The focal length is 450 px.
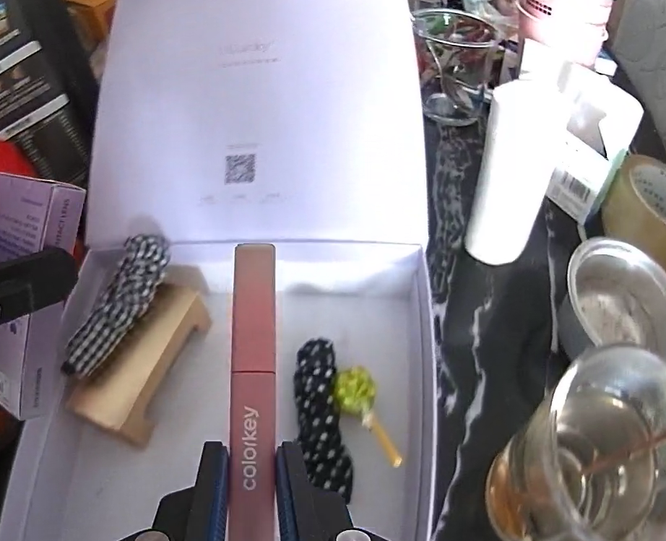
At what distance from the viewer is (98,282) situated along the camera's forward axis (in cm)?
26.9

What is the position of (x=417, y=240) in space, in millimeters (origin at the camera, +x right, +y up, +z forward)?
(49, 18, 256)

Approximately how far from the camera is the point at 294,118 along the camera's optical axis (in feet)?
0.869

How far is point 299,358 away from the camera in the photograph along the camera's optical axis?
252 millimetres

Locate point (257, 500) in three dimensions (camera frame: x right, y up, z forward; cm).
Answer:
(-1.8, -5.8, 10.1)

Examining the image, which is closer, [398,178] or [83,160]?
[398,178]

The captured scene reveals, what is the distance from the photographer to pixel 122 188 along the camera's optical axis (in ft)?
0.890

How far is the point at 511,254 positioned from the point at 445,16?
0.834 ft

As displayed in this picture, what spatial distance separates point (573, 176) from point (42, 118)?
16.06 inches

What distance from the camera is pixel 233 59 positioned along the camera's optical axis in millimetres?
272

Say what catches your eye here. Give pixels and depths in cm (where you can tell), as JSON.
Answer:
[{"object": "pink tube", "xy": [251, 422], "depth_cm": 11.4}, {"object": "dotted roll", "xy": [322, 415], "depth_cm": 23.2}, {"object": "small green pick", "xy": [358, 397], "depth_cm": 23.6}, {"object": "open white box", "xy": [421, 365]}, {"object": "black marbled table", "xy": [477, 307], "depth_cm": 29.9}, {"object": "wooden block", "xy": [144, 368], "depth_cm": 23.5}]

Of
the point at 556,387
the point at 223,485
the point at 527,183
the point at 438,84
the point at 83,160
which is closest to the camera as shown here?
the point at 223,485

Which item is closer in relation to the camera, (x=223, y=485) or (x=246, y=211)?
(x=223, y=485)

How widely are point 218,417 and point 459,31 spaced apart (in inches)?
16.27

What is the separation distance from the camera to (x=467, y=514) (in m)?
0.217

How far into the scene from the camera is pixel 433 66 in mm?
443

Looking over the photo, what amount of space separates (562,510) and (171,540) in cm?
13.2

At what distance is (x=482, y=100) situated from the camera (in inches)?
17.00
